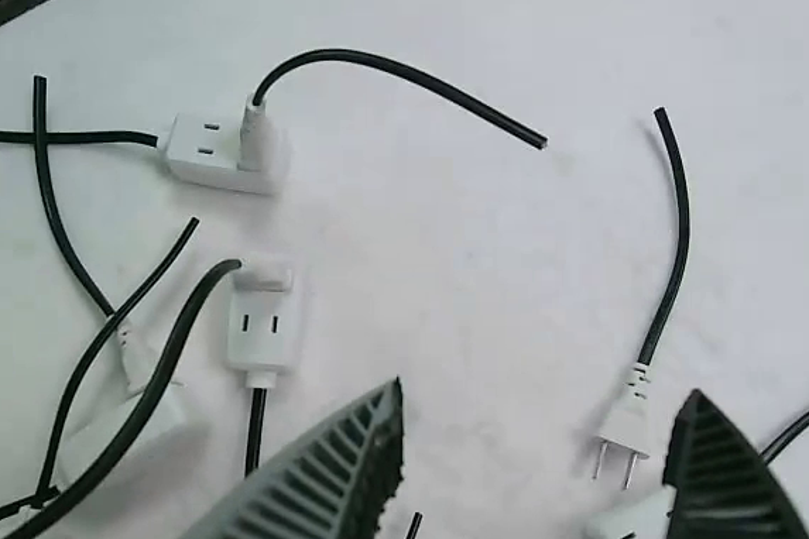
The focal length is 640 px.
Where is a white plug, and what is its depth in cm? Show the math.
Location: (242, 155)
Opposite edges: (168, 135), (290, 149)
Apparent size = sqrt((290 - 168)^2 + (149 - 135)^2) = 123 px
True size: about 5.8 cm
Distance from the camera = focal length * true size / apparent size = 640 * 5.8 / 123 = 30.2 cm
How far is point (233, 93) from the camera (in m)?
0.326
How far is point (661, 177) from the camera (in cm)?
30.5
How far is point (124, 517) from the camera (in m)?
0.269
